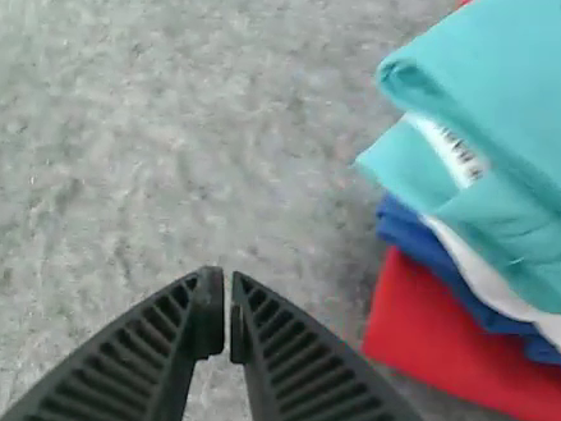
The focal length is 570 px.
**Camera distance of pixel (551, 205)? Roughly is fine.**
Somewhere near 137 millimetres.

**Where along the depth axis is pixel (398, 64), counting from the camera? Roughly is fine.**
Somewhere near 154 millimetres.

**How much farther away does pixel (295, 26) sit than pixel (528, 151)? Roughly is fine.**
Depth difference is 125 millimetres.

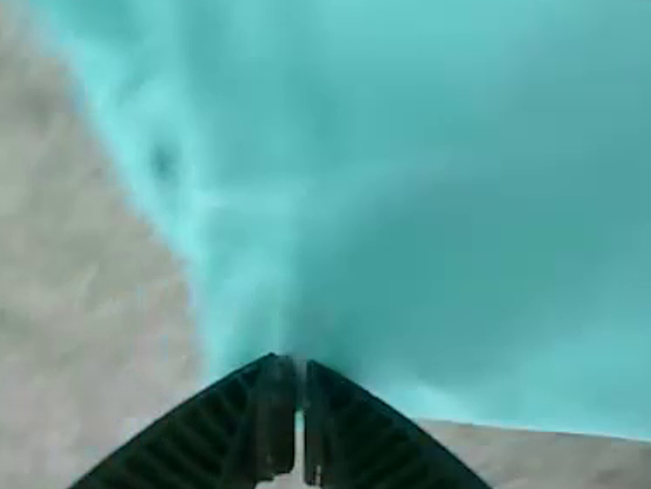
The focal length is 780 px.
**Camera distance of pixel (324, 21)? Roughly is fine.**
Somewhere near 115 millimetres.

**Where along the depth axis is pixel (33, 208), counting from the camera? Roughly is fine.**
Somewhere near 154 millimetres.

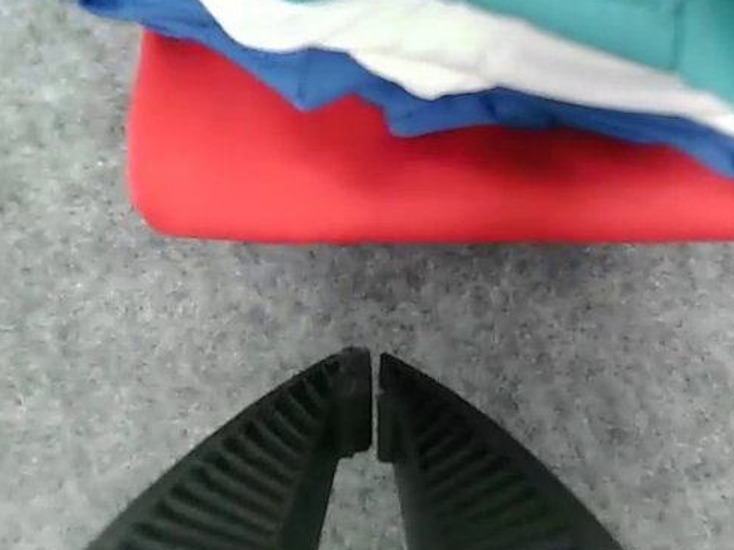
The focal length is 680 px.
**Camera distance of pixel (15, 380)? Roughly is fine.**
Somewhere near 145 millimetres.

**Where along the depth axis is pixel (495, 487), counting from the camera? Roughly is fine.**
Somewhere near 94 millimetres.

